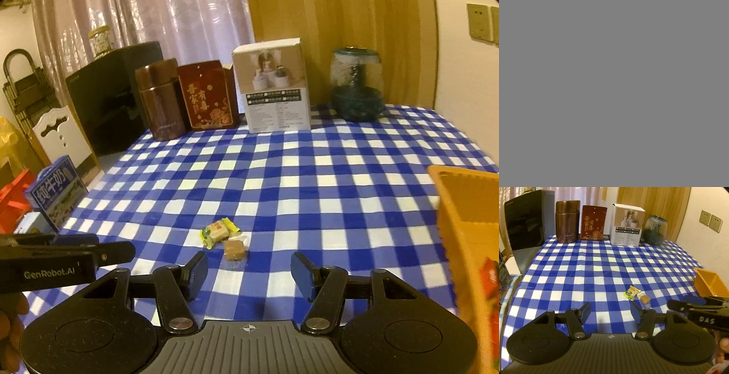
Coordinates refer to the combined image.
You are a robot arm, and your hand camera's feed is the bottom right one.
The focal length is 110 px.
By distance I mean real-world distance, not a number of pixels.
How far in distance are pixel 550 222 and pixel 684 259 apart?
0.893m

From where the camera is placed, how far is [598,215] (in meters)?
0.404

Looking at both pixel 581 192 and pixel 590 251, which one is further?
pixel 581 192

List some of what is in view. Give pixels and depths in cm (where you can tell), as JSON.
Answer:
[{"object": "dark green glass jar", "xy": [655, 230]}, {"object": "clear wrapper", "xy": [644, 299]}, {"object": "dark red packet", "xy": [593, 223], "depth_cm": 42.4}, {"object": "brown metal canister", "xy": [567, 221], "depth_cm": 38.1}, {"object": "orange basket", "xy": [707, 285]}, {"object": "white cardboard box", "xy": [627, 226], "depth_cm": 42.3}]

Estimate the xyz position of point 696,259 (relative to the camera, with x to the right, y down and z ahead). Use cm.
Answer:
(55.6, -12.3, 52.6)

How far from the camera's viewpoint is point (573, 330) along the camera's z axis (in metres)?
0.064

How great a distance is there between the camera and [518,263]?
0.603 meters

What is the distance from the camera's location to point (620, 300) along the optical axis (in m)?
0.257

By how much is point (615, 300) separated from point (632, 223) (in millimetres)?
342

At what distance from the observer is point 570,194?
938 mm

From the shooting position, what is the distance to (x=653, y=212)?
0.517 m

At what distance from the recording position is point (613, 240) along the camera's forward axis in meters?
0.467

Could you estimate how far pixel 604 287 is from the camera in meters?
0.278

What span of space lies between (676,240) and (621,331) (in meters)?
0.794

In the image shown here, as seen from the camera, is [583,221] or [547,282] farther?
[583,221]

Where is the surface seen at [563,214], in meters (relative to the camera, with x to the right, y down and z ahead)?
(-0.192, -0.259, 0.354)

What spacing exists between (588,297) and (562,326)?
0.094m
